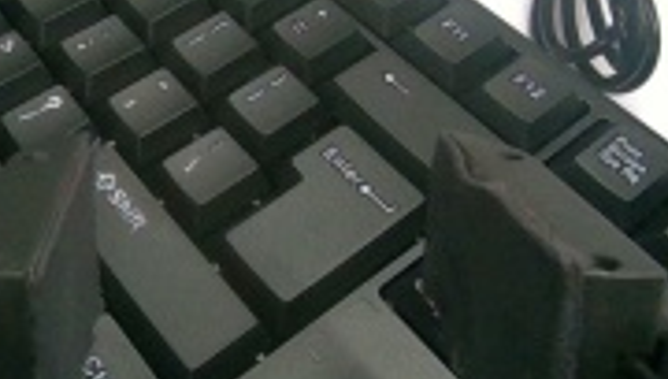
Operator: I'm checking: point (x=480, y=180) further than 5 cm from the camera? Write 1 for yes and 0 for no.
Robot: 1
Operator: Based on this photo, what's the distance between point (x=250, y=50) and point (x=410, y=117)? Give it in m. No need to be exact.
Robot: A straight line from point (x=250, y=50) to point (x=410, y=117) would be 0.03 m long.
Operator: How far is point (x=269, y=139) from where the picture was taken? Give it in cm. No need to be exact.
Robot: From where the picture was taken, point (x=269, y=139) is about 15 cm away.
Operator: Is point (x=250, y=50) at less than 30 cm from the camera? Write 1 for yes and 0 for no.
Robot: 1
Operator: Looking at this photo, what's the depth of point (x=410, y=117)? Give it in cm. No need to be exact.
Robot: In this image, the depth of point (x=410, y=117) is roughly 16 cm.
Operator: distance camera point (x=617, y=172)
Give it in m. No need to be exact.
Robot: From the lens, point (x=617, y=172) is about 0.16 m away.
